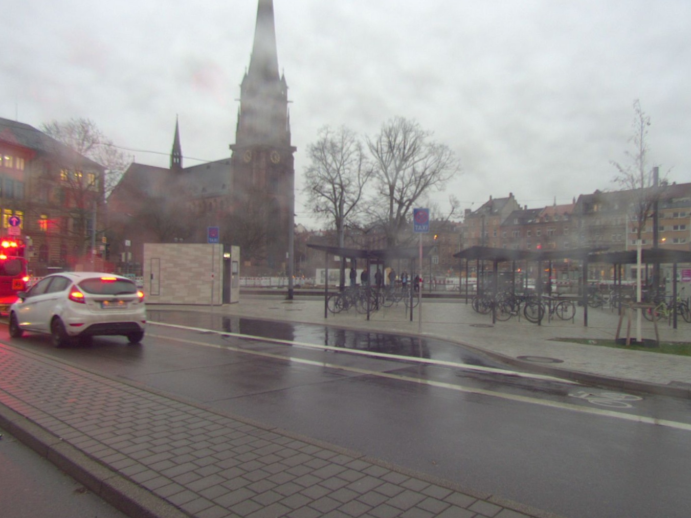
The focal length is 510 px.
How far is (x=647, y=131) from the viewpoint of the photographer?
40.8 feet

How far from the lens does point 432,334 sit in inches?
521

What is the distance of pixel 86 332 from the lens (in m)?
9.54

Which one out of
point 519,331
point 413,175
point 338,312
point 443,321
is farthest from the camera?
point 413,175

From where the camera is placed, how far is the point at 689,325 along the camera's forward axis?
56.2 ft

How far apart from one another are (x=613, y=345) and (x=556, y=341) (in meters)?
1.26

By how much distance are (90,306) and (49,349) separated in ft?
3.79

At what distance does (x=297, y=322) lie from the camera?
629 inches

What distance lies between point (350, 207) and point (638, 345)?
56.1 m

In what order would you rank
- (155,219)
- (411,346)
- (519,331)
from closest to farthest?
(519,331) → (411,346) → (155,219)

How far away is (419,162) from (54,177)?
158ft

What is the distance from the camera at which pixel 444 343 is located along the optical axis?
11.3m

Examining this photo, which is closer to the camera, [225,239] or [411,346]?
[225,239]

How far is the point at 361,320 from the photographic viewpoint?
1802cm

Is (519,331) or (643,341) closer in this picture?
(643,341)

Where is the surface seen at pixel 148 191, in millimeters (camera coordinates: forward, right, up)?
(75900, -29138, 9681)

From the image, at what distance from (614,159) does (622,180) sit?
548 mm

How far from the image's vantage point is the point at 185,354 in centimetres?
2328

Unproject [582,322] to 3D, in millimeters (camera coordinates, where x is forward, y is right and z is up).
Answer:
(17974, 8410, -2206)

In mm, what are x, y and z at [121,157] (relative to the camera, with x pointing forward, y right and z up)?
(68824, -29886, 13207)

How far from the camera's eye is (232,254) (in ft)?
81.7

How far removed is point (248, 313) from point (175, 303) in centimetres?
536
